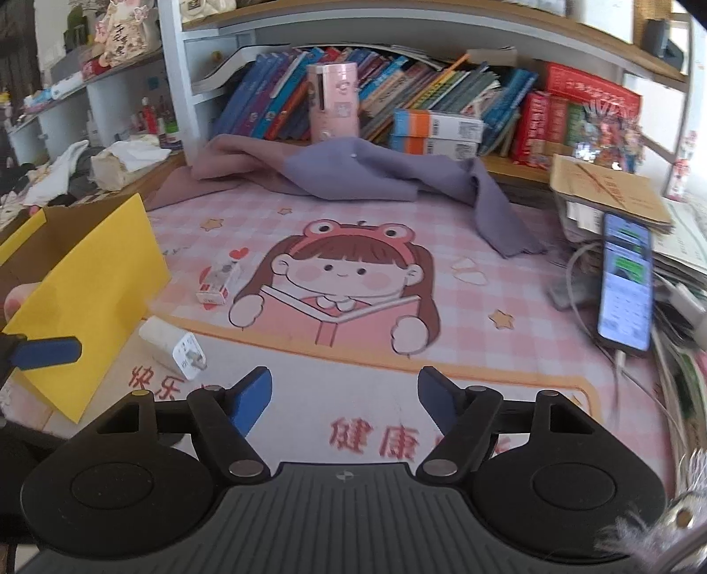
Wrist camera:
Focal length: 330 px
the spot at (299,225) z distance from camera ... 0.44 m
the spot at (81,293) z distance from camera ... 0.23 m
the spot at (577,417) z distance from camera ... 0.07 m
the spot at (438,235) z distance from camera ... 0.41 m
